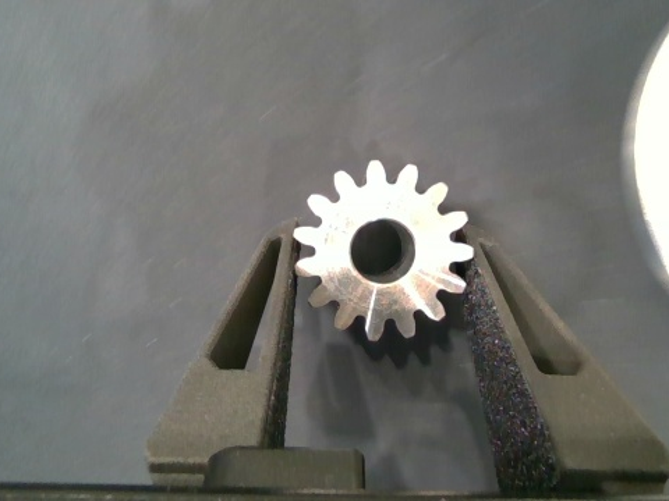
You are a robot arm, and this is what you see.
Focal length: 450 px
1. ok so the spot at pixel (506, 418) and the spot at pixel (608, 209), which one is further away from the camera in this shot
the spot at pixel (608, 209)
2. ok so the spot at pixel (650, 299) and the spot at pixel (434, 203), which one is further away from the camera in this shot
the spot at pixel (650, 299)
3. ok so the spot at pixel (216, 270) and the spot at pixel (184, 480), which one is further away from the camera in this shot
the spot at pixel (216, 270)
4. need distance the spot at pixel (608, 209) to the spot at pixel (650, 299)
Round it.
0.03 m
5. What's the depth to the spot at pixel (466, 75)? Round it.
0.14 m
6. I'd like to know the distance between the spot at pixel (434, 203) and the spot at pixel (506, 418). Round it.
0.05 m
